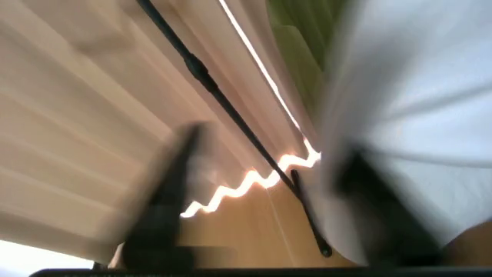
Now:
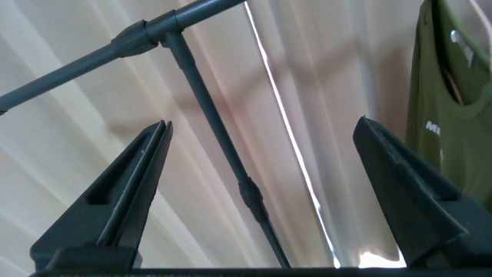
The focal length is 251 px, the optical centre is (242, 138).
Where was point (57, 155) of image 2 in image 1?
[32, 78]
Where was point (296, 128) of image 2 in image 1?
[239, 15]
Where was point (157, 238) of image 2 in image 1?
[147, 142]
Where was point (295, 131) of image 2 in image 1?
[239, 18]
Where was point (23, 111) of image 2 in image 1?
out of view
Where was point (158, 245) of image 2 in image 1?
[150, 148]
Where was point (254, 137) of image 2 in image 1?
[202, 31]
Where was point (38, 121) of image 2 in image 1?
[0, 46]
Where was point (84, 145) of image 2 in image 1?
[52, 64]
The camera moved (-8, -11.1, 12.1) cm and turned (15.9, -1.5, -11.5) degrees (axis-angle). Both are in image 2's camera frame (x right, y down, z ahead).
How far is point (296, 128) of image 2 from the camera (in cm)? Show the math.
Same point in image 1: (239, 15)
Lens distortion: small
Corrected for the turn = (239, 15) rotated by (-15.9, 1.5, 11.5) degrees = (261, 95)
Disparity in x = 261 − 296 = -35 px
Pixels from centre = 261 − 242 = 19 px
Depth = (focal length × move right − pixels from centre × move ahead) / disparity = (251 × (-8) − 19 × 12.1) / (-35) = (-2008 − 229.9) / (-35) = -2237.9 / (-35) = 63.9 cm
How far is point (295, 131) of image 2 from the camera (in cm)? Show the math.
Same point in image 1: (239, 18)
Lens distortion: small
Corrected for the turn = (239, 18) rotated by (-15.9, 1.5, 11.5) degrees = (261, 97)
Disparity in x = 261 − 295 = -34 px
Pixels from centre = 261 − 242 = 19 px
Depth = (focal length × move right − pixels from centre × move ahead) / disparity = (251 × (-8) − 19 × 12.1) / (-34) = (-2008 − 229.9) / (-34) = -2237.9 / (-34) = 65.8 cm
